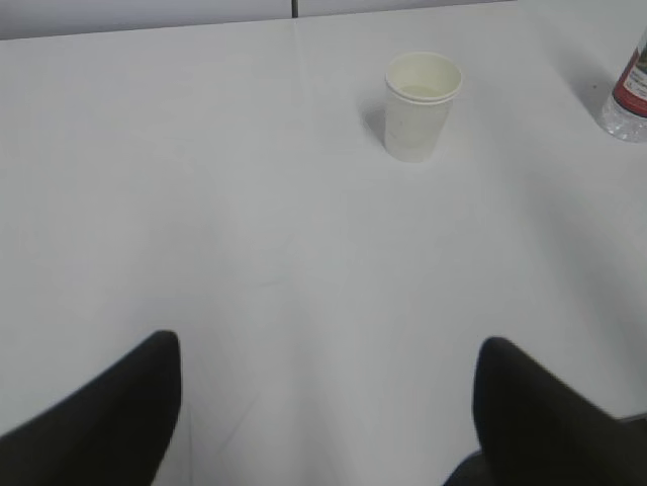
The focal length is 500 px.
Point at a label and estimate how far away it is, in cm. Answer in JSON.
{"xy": [630, 91], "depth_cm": 49.6}
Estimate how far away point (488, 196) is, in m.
0.471
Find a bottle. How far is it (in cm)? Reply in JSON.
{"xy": [623, 115], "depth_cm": 51.4}
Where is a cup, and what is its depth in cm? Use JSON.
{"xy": [423, 80], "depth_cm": 49.0}
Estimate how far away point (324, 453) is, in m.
0.322
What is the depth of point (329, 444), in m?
0.326
